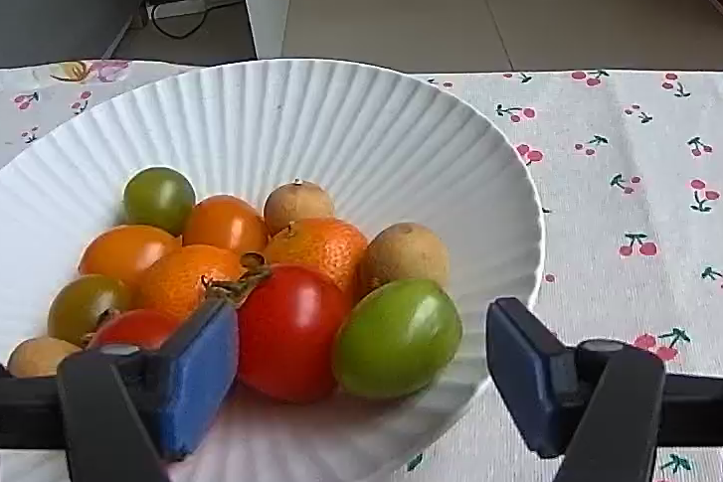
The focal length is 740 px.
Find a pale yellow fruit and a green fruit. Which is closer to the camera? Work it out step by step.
Pale yellow fruit: pixel (403, 250), depth ≈ 20.6 cm
Green fruit: pixel (397, 340), depth ≈ 17.4 cm
Compare the depths: 17.4 < 20.6
Closer to the camera: green fruit
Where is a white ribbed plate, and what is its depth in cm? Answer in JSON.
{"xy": [397, 152], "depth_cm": 27.2}
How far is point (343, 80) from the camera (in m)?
0.300
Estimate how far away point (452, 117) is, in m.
0.267
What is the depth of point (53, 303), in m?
0.220
